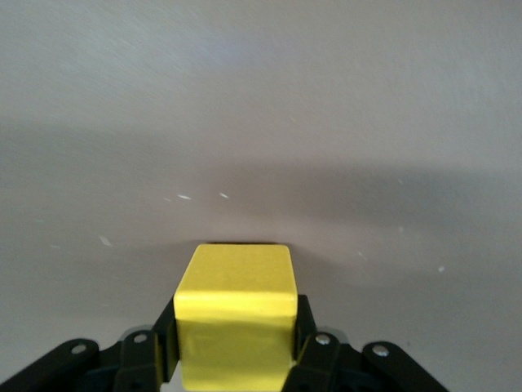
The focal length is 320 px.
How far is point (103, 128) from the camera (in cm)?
16.6
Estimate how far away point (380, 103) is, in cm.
16.0
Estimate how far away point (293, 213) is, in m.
0.18
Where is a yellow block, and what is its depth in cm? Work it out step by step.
Position in the image: (236, 293)
Endpoints: (176, 317), (295, 317)
Apparent size = 295 - 176 = 119 px
Real size ≈ 4.9 cm
Depth = focal length × real size / apparent size = 320 × 4.9 / 119 = 13.2 cm
